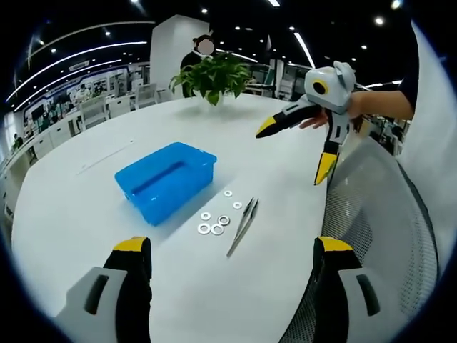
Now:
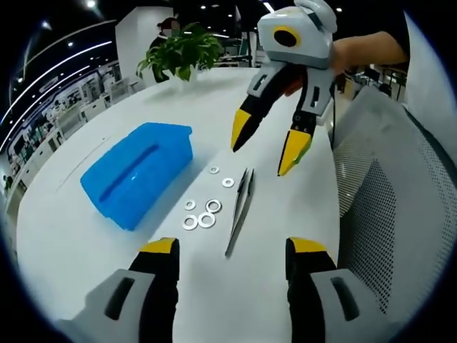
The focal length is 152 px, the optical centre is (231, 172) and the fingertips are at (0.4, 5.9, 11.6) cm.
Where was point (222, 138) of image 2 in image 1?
[238, 168]
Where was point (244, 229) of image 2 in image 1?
[243, 240]
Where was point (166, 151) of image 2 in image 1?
[192, 170]
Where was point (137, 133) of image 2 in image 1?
[169, 149]
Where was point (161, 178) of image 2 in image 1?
[186, 191]
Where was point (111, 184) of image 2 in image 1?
[142, 184]
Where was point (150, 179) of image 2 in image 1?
[177, 189]
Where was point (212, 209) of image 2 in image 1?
[222, 222]
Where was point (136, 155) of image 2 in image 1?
[165, 166]
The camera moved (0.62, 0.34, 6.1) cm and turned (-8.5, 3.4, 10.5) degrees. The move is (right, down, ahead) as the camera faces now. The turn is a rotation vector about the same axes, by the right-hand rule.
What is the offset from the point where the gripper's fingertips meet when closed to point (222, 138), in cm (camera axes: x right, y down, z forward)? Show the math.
In image 1: (238, 168)
Lens distortion: small
Corrected for the turn = (238, 168) rotated by (8.5, -3.4, -10.5) degrees = (226, 145)
Disparity in y = 145 - 138 = 7 px, too small to triangulate
Depth ≈ 27.8 cm
Right of the camera = (x - centre x) × depth / focal length = (222 - 231) × 27.8 / 152 = -1.6 cm
Down from the camera = (y - centre y) × depth / focal length = (138 - 172) × 27.8 / 152 = -6.2 cm
Offset = (right, down, depth) - fingertips = (-1.6, -6.2, 27.8) - (0.4, 5.9, 11.6) = (-2.0, -12.1, 16.2) cm
Would the fingertips close on that exact spot? no
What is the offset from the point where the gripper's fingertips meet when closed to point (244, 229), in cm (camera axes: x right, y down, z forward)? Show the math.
In image 1: (243, 240)
Lens distortion: too large to triangulate
Depth ≈ 14.9 cm
Right of the camera ≈ 1.3 cm
Down from the camera ≈ 5.9 cm
Offset = (right, down, depth) - fingertips = (1.3, 5.9, 14.9) - (0.4, 5.9, 11.6) = (0.9, 0.0, 3.3) cm
Would the fingertips close on that exact spot? no
